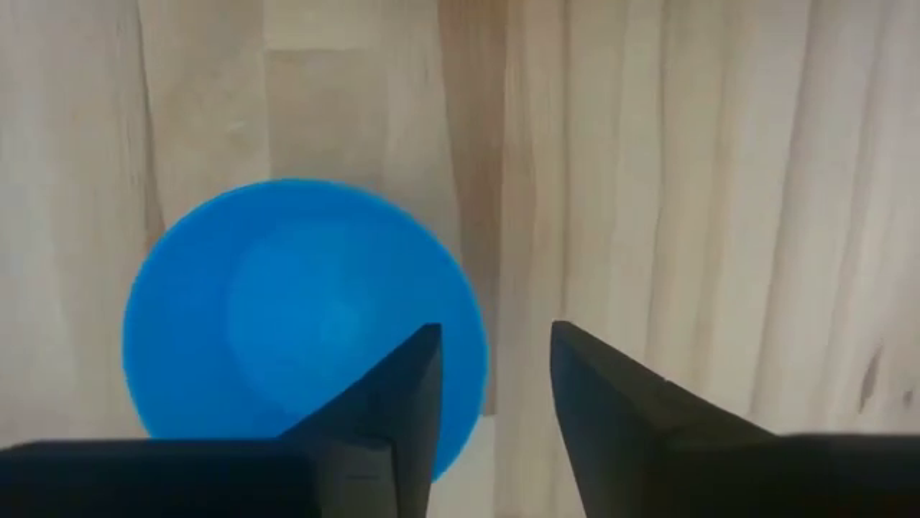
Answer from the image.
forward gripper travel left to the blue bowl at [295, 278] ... 8.1 cm
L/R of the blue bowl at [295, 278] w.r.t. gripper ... Left
